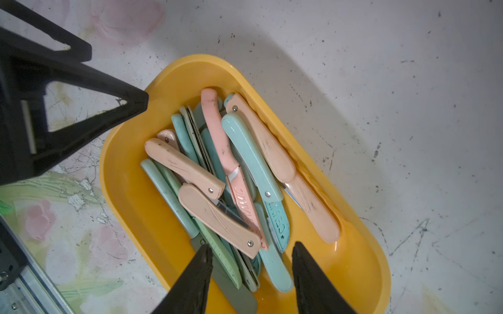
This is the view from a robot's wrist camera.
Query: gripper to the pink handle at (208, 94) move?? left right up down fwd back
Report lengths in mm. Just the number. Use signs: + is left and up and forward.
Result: 43, 58, 125
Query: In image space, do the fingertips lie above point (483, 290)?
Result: yes
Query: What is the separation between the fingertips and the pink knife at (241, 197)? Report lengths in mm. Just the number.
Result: 92
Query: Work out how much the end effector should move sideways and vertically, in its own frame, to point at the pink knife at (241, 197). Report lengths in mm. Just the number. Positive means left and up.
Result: 9, -34
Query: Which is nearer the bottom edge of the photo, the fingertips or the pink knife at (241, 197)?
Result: the fingertips
